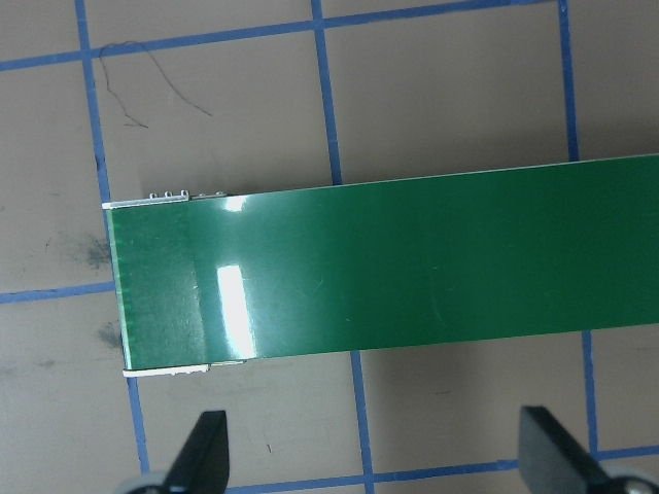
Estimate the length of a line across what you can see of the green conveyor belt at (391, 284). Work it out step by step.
Actual span ~ 15.1 cm
Edge pixels: (382, 182), (398, 346)
Span in pixels = sqrt((398 - 382)**2 + (346 - 182)**2) = 165 px
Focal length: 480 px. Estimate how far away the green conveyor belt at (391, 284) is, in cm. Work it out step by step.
Depth = focal length * actual span / span in pixels = 480 * 15.1 / 165 = 43.9 cm
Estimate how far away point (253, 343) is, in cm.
44.1
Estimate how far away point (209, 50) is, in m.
0.49
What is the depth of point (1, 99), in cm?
49.4
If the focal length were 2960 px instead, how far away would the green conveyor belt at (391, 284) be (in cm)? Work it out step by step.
Depth = focal length * actual span / span in pixels = 2960 * 15.1 / 165 = 270.9 cm
